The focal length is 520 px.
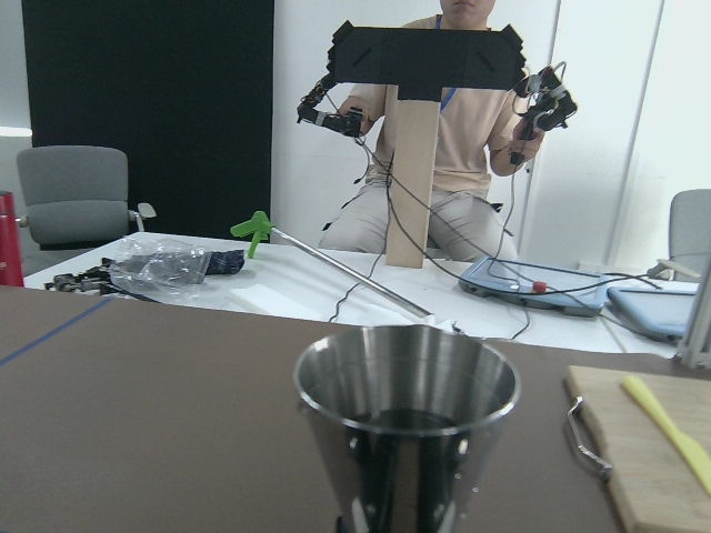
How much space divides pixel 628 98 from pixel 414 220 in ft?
5.331

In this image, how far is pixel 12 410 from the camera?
480 millimetres

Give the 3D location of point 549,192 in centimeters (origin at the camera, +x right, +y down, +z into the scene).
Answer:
(92.2, -36.6, 246.6)

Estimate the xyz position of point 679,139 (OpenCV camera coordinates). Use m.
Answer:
(1.454, -0.586, 2.315)

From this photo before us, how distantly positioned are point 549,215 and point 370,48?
163.8 cm

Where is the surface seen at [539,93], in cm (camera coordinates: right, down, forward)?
(42.5, -40.7, 119.7)

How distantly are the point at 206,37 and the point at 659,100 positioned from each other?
6.665 feet

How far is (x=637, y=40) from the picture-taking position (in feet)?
7.268

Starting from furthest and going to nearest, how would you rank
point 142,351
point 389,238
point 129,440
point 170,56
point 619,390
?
point 170,56
point 389,238
point 142,351
point 619,390
point 129,440

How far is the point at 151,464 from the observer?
42.2 cm

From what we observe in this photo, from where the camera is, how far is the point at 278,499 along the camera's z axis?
0.393 meters

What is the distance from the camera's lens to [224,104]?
2.387 metres

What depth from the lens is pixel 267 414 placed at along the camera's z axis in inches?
19.45

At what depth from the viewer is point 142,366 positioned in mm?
568

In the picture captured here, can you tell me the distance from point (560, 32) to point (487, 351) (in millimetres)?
2423

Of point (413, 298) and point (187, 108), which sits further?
point (187, 108)

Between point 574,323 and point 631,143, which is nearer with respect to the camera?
point 574,323

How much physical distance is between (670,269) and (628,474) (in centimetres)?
173.9

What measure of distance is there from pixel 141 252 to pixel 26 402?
57.8 cm

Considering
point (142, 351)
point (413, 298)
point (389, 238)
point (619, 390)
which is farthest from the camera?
point (389, 238)

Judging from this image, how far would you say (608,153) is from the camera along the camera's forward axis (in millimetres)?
2374

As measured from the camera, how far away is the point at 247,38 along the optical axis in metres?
2.294
